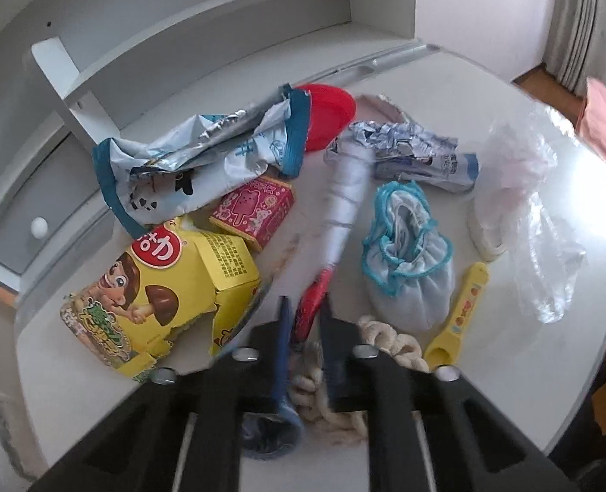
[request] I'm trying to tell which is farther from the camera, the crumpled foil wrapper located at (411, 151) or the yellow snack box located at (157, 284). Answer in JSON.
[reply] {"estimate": "crumpled foil wrapper"}
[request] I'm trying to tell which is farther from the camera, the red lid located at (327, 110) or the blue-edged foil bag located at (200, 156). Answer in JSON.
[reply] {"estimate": "red lid"}
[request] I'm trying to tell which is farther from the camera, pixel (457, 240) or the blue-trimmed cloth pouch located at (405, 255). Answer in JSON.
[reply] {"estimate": "pixel (457, 240)"}
